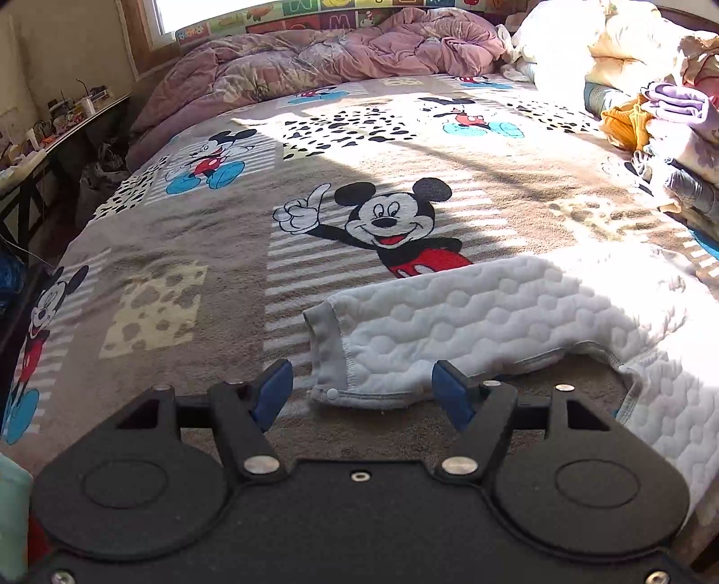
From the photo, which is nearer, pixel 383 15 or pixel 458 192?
pixel 458 192

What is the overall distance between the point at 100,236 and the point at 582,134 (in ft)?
3.315

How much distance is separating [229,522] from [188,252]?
1.393 ft

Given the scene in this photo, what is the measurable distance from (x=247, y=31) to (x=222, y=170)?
3.470 ft

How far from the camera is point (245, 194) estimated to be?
1.612 feet

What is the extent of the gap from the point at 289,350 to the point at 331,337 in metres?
0.040

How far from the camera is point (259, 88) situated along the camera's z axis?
39.47 inches

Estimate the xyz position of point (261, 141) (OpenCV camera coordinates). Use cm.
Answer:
(-21.7, -32.4, 65.6)

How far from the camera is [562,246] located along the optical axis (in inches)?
13.09

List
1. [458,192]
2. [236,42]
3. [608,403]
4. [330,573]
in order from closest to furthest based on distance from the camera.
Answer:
[330,573] → [608,403] → [458,192] → [236,42]

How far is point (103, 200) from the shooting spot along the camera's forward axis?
108.6 centimetres

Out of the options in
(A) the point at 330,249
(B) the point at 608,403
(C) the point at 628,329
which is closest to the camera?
(B) the point at 608,403

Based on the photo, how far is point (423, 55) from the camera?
1.060 meters

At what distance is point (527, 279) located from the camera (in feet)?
0.947

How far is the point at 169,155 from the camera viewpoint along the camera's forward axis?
2.383ft

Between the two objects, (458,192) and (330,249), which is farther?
(458,192)

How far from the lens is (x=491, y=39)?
39.34 inches

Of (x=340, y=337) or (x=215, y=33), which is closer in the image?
(x=340, y=337)

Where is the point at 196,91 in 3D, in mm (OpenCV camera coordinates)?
(-626, -754, 996)

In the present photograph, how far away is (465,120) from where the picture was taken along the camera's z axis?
618mm

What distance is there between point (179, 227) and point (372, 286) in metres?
0.333

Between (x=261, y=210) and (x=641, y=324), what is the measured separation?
0.478m

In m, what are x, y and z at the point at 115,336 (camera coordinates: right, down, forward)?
(-0.287, 0.052, 0.313)
